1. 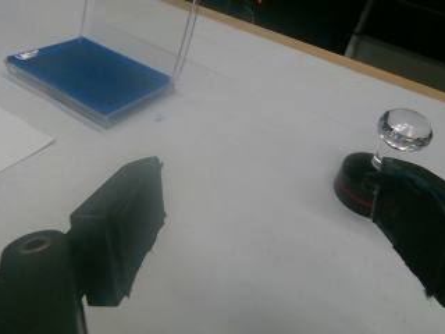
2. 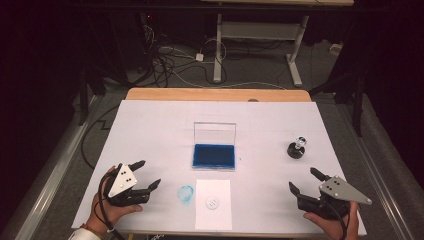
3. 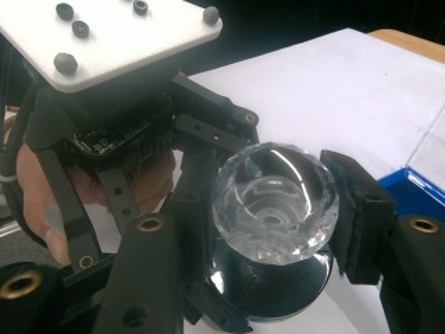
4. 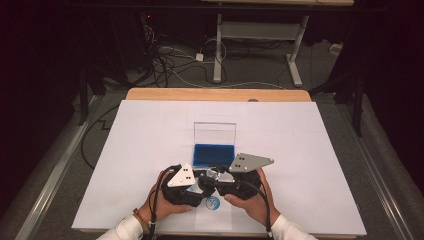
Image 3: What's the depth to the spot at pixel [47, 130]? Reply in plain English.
The depth of the spot at pixel [47, 130] is 5.0 in.
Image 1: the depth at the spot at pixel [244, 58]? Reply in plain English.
The spot at pixel [244, 58] appears at a camera distance of 15.8 in.
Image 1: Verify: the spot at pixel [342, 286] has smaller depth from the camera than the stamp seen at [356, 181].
yes
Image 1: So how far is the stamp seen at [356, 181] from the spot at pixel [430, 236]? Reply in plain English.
From the stamp seen at [356, 181] to the spot at pixel [430, 236] it is 6.1 in.
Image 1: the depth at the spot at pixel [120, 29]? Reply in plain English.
From the lens, the spot at pixel [120, 29] is about 13.3 in away.
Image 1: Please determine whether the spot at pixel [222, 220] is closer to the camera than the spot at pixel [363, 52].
yes
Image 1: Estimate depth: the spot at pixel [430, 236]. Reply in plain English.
The distance from the camera to the spot at pixel [430, 236] comes out to 2.8 in.
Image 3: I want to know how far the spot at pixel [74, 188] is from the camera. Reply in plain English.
Measured from the camera, the spot at pixel [74, 188] is 4.9 in away.
